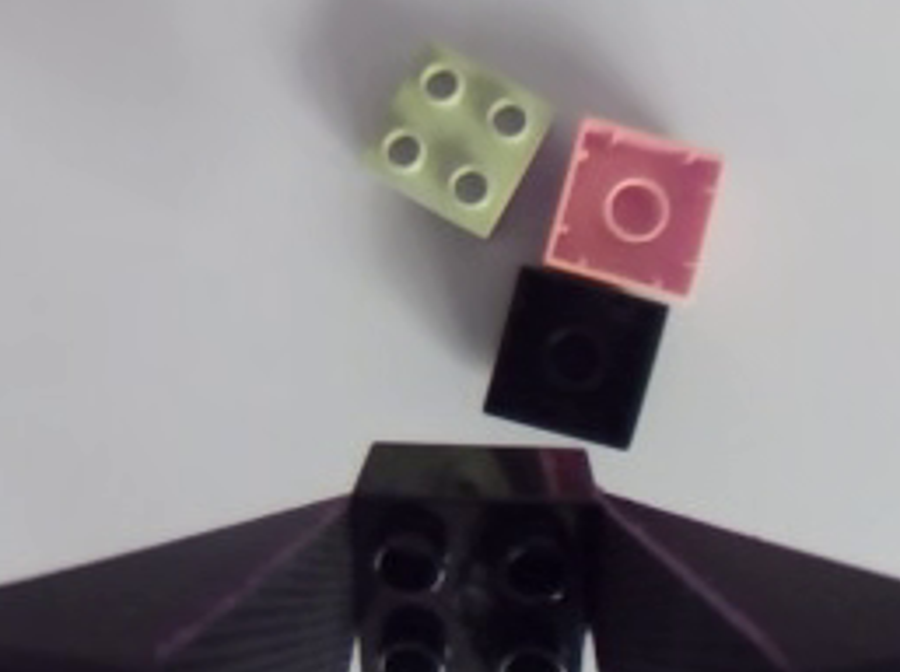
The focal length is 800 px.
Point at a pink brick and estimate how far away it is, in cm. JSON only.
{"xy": [642, 180], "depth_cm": 16.1}
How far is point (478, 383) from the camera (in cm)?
18.6
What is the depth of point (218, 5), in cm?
18.7
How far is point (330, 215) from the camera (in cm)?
18.7
